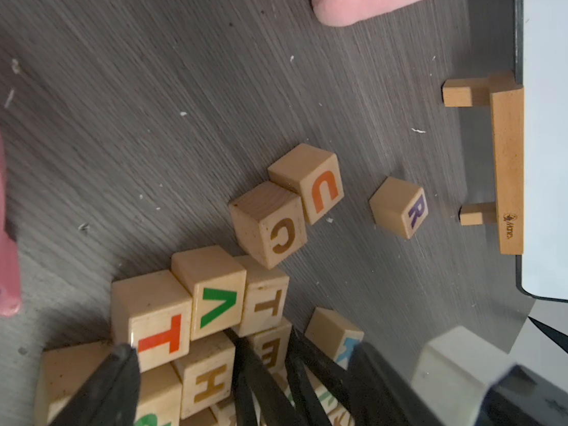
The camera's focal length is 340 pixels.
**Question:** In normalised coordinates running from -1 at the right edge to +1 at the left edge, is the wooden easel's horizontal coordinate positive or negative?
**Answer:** negative

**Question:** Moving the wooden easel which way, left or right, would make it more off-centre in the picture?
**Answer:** right

